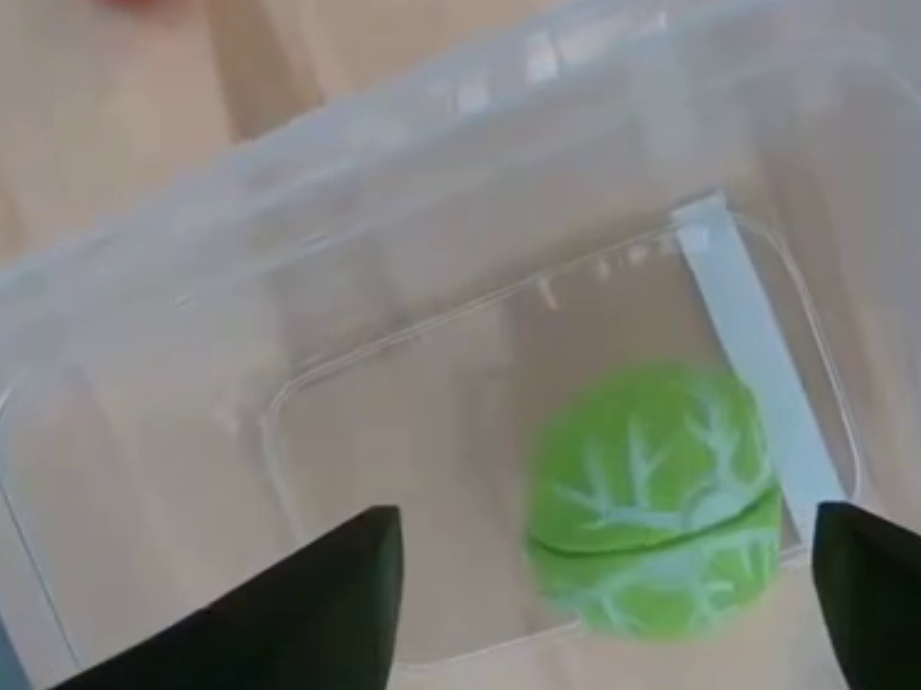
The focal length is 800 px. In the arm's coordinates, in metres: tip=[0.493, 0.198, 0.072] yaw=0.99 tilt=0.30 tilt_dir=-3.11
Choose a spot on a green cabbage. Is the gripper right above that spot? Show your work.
Green cabbage: at (651, 528)
Where the gripper would land: (637, 480)
Gap right in the picture: about 0.002 m
Gap up in the picture: about -0.009 m
Picture right, in the arm's axes = (cos(yaw), sin(yaw)) = (cos(0.99), sin(0.99)) = (0.549, 0.836)
Picture up, in the arm's axes = (-sin(yaw), cos(yaw)) = (-0.836, 0.549)
Move = gap right * picture right + gap up * picture up = 0.002 * (0.549, 0.836) + (-0.009) * (-0.836, 0.549) = (0.009, -0.003) m
Target = tip + move = (0.493, 0.198) + (0.009, -0.003) = (0.502, 0.195) m
Length of the move = sqrt(0.009^2 + (-0.003)^2) = 0.009 m
Lined up (within 0.02 m)? 0.009 < 0.02, so yes
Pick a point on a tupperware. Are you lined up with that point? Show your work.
Tupperware: at (109, 348)
Where the gripper would land: (637, 480)
Gap right in the picture: about -0.125 m
Gap up in the picture: about 0.022 m
Picture right, in the arm's axes = (cos(yaw), sin(yaw)) = (cos(0.99), sin(0.99)) = (0.549, 0.836)
Picture up, in the arm's axes = (-sin(yaw), cos(yaw)) = (-0.836, 0.549)
Move = gap right * picture right + gap up * picture up = -0.125 * (0.549, 0.836) + 0.022 * (-0.836, 0.549) = (-0.087, -0.092) m
Target = tip + move = (0.493, 0.198) + (-0.087, -0.092) = (0.406, 0.106) m
Length of the move = sqrt((-0.087)^2 + (-0.092)^2) = 0.127 m
Lined up (within 0.02 m)? 0.127 >= 0.02, so no
